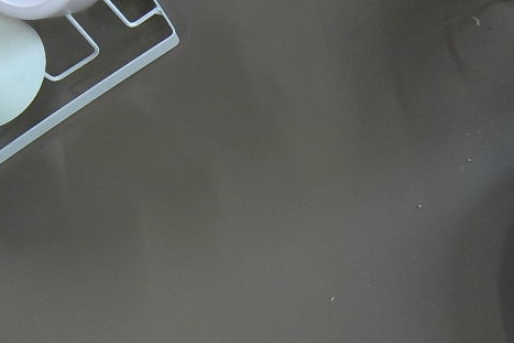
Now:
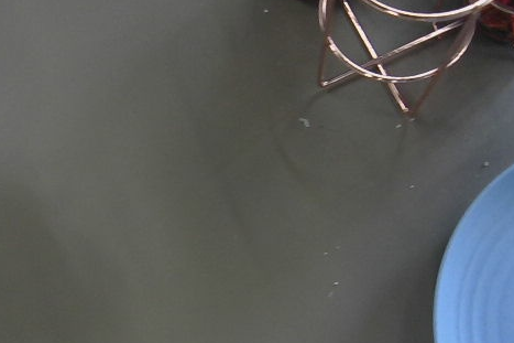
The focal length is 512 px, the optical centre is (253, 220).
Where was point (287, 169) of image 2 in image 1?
[452, 56]
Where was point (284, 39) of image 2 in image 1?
out of view
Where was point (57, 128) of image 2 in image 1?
out of view
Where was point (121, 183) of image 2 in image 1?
[308, 34]
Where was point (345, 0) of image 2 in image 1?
out of view
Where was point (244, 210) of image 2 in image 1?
[407, 81]
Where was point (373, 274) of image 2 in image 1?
[502, 160]
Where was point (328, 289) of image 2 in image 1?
[461, 162]
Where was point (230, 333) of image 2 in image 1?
[370, 176]
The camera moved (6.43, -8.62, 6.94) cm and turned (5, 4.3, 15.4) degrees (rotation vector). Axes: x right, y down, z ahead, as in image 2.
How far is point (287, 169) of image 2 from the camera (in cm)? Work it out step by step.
Same point in image 1: (452, 56)
Lens distortion: small
With the camera's turn undone = (452, 56) rotated by (-5, -4.3, -15.4) degrees = (363, 67)
Parallax in y = 67 − 169 = -102 px
Pixels from centre = 67 − 220 = -153 px
Depth = (focal length × move down − pixels from centre × move ahead) / parallax = (512 × (-8.62) − (-153) × 6.94) / (-102) = (-4413.44 − (-1061.82)) / (-102) = -3351.62 / (-102) = 32.9 cm
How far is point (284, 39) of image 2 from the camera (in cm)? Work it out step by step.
Same point in image 1: out of view, so can't triangulate
Depth ≈ 35.1 cm
